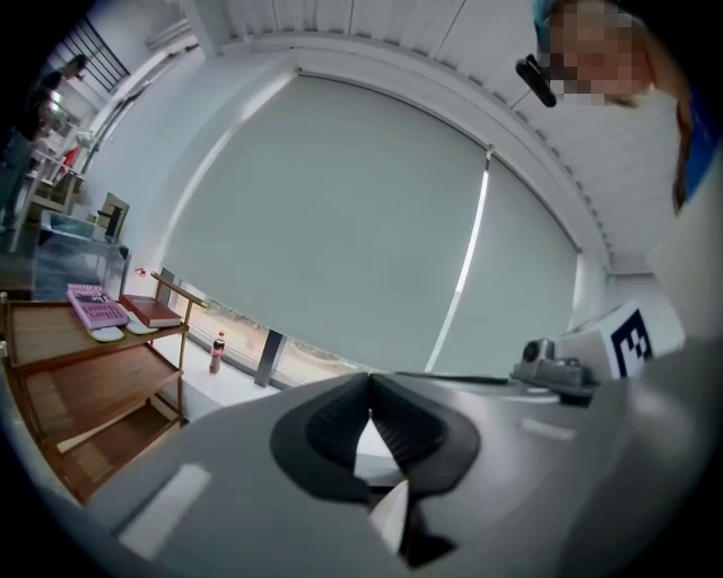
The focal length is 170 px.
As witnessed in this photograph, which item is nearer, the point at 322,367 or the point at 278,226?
the point at 278,226

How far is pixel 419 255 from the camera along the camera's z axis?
0.87 meters

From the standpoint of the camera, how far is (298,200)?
30.49 inches

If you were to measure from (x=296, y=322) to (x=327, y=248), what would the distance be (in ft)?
1.25

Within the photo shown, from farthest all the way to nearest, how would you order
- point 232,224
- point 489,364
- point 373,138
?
1. point 489,364
2. point 373,138
3. point 232,224

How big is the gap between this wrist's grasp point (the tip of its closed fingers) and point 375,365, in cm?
79.4

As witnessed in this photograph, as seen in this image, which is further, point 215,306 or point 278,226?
point 215,306

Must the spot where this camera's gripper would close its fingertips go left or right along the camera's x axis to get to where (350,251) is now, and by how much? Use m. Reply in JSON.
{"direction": "left", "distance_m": 0.089}

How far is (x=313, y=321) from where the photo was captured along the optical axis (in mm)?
784

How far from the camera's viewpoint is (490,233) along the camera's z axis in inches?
37.48

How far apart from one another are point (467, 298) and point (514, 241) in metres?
0.64

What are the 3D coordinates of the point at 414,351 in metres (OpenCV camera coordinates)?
(0.248, 0.331, 0.862)

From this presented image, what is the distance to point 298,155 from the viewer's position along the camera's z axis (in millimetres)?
770

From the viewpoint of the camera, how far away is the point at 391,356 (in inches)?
33.17

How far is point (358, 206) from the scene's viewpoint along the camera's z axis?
2.689 feet

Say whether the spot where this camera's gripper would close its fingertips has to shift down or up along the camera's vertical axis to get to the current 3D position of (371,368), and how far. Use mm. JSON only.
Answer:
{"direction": "down", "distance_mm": 360}

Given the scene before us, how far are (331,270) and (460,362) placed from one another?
91.3 centimetres

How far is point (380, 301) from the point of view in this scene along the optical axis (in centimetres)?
83.4

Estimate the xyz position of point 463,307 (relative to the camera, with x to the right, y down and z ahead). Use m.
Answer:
(0.559, 0.104, 0.911)

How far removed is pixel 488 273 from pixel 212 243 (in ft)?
5.28

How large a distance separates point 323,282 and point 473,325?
0.90 metres

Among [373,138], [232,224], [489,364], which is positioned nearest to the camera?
[232,224]

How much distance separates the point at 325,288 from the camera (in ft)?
2.60

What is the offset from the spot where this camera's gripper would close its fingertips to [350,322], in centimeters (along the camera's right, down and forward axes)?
(-8.8, 10.5, 70.1)

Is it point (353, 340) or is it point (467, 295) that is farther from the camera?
point (467, 295)

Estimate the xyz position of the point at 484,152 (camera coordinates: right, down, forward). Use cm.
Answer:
(92.2, -108.5, 97.0)

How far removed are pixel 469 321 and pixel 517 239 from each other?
765 mm
